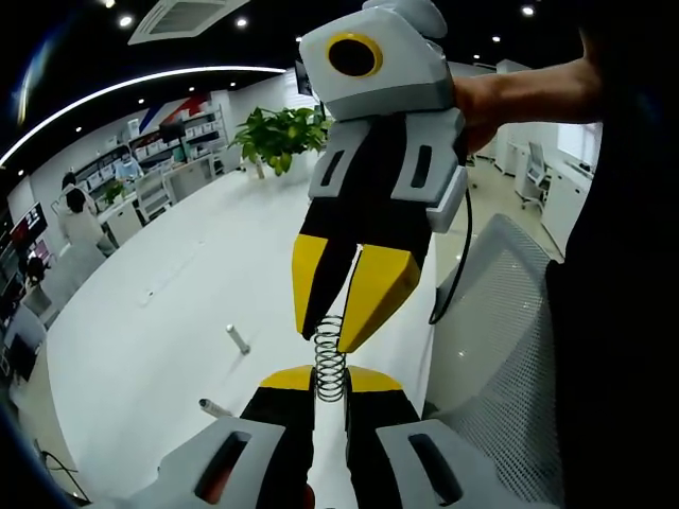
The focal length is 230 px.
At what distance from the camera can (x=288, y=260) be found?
1.480ft

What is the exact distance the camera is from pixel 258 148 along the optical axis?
2.274 ft

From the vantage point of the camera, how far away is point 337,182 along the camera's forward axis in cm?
11.0

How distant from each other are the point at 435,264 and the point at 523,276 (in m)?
0.209

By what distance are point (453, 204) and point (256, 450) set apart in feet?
0.362

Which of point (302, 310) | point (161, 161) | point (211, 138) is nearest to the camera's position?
point (302, 310)

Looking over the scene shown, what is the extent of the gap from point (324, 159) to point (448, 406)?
28.2 centimetres

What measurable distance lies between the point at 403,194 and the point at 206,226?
72.3 centimetres

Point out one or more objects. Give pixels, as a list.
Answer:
- spring [331, 362]

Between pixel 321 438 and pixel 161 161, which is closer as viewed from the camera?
pixel 321 438

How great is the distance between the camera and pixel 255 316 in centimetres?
34.3

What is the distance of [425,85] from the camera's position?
0.247 ft

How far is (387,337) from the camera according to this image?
0.292 m

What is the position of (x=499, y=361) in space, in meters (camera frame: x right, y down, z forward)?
(0.189, 0.111, 0.189)

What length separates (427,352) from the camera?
26.4 cm

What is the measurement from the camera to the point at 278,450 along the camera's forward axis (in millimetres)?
44

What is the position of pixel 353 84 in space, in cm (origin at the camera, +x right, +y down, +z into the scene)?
(1.0, -9.5, 8.9)

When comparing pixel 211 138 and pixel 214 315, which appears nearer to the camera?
pixel 214 315
